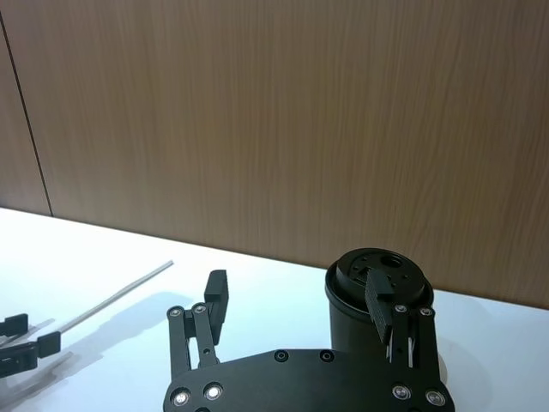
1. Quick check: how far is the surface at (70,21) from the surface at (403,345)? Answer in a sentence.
The surface at (70,21) and the surface at (403,345) sit about 56.8 cm from each other.
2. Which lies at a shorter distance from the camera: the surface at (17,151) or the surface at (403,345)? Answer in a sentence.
Of the surface at (17,151) and the surface at (403,345), the camera is closer to the surface at (403,345).
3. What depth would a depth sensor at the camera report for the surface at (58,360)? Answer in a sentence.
The range from the camera to the surface at (58,360) is 32.3 cm.
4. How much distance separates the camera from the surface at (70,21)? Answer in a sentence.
From the lens, the surface at (70,21) is about 46.6 cm away.
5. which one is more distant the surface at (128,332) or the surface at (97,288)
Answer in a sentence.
Between the surface at (128,332) and the surface at (97,288), the object deeper in the scene is the surface at (97,288).
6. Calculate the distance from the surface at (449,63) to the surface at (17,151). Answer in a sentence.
The distance from the surface at (449,63) to the surface at (17,151) is 68.9 cm.
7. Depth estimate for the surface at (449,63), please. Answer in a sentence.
By my estimate, the surface at (449,63) is 34.5 cm from the camera.
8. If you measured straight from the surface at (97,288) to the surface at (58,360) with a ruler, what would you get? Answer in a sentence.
The Euclidean distance from the surface at (97,288) to the surface at (58,360) measures 11.7 cm.
